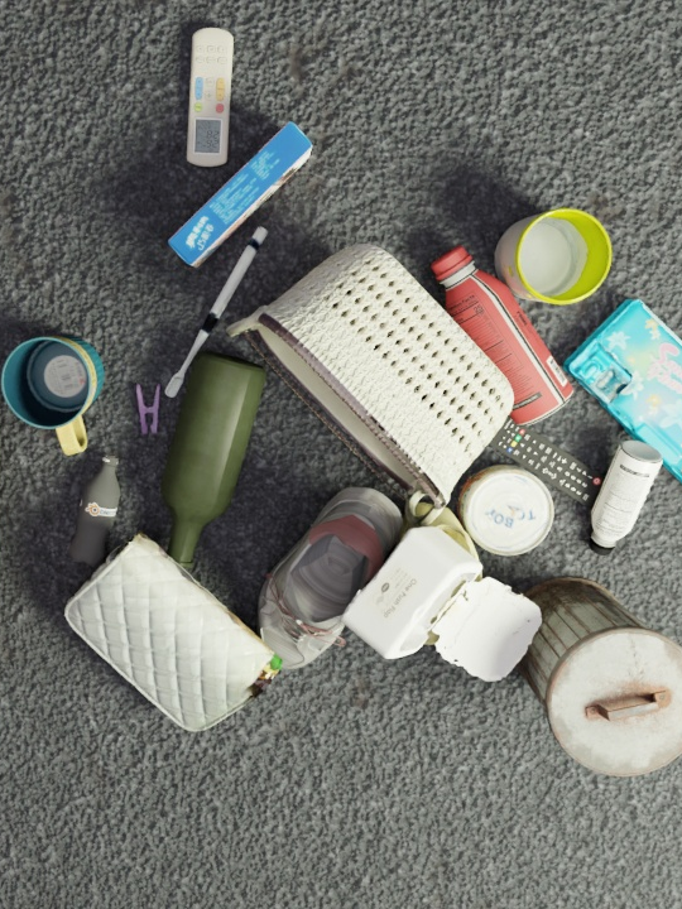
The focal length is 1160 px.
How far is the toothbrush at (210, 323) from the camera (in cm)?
112.0
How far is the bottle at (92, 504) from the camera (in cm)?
114.5
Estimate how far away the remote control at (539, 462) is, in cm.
112.7
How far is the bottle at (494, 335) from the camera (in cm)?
108.8
